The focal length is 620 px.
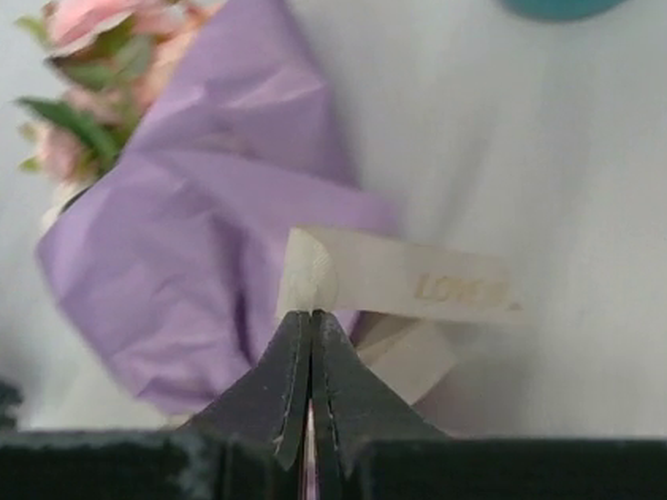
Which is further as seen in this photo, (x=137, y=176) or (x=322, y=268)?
(x=137, y=176)

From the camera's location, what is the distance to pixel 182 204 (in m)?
0.31

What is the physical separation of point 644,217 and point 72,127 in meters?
0.32

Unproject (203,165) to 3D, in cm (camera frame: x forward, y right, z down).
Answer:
(30.3, -6.3, -4.1)

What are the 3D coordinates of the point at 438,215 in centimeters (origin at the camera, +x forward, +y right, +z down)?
(35.5, 5.8, -1.9)

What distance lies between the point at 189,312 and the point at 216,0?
0.33 metres

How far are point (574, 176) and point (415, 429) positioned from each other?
286 mm

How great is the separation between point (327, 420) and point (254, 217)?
0.700 ft

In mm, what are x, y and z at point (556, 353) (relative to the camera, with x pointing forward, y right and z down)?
(299, 105, 49)

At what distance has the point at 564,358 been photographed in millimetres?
297

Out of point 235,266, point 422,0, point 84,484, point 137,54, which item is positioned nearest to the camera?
point 84,484

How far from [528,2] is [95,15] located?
9.90 inches

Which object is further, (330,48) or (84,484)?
(330,48)

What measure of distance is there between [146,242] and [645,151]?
0.26 meters

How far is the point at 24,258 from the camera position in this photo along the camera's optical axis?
0.48m

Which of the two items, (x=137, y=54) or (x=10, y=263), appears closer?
(x=137, y=54)

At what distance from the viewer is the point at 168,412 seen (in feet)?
1.06

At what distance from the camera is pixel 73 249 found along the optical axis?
35.1cm

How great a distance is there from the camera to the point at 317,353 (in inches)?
4.48

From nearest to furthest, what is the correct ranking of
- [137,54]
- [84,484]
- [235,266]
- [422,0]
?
[84,484] < [235,266] < [137,54] < [422,0]

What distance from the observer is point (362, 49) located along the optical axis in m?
0.43

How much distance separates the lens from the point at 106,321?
1.110 ft

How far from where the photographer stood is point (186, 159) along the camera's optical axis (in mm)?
306
